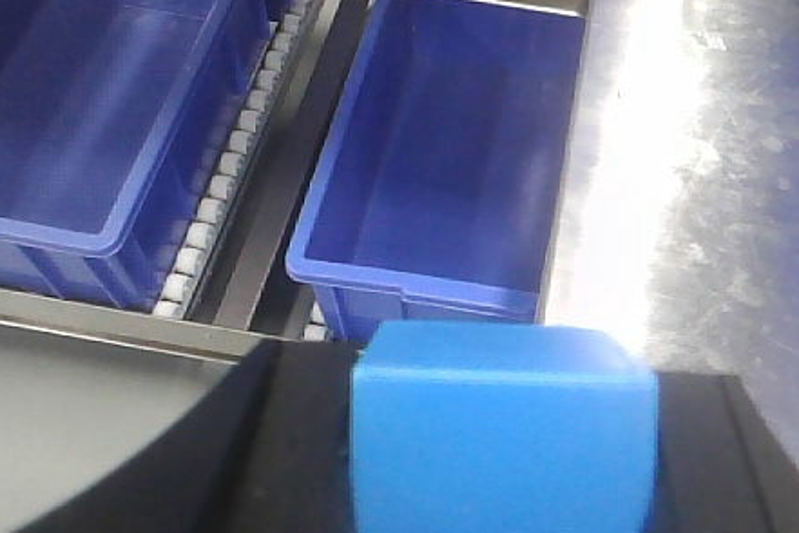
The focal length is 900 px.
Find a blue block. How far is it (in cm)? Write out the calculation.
Position in the image: (504, 437)
Endpoints: (355, 496), (650, 499)
Size in pixels = √((650 - 355)² + (499 - 496)²) = 295 px
True size ≈ 3.1 cm
Distance from the camera = focal length × true size / size in pixels = 900 × 3.1 / 295 = 9.5 cm
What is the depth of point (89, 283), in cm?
92.8
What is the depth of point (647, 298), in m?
0.328
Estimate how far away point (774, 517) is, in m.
0.087
